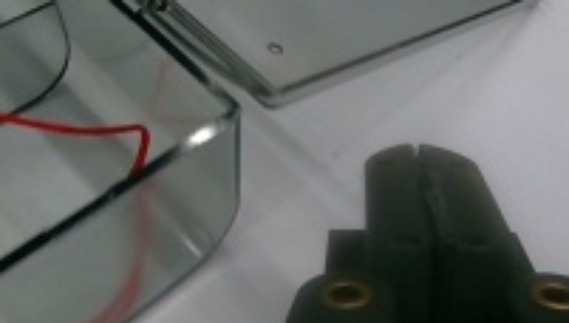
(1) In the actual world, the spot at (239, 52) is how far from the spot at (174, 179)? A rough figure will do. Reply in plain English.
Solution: Somewhere around 8 cm.
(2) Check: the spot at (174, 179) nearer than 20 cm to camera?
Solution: yes
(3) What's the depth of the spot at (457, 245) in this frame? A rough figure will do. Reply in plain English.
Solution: Approximately 8 cm.
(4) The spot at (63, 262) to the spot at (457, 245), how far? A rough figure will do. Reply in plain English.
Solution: 6 cm or so.
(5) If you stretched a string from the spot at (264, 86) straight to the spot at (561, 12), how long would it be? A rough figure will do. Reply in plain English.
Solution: Straight line: 10 cm.
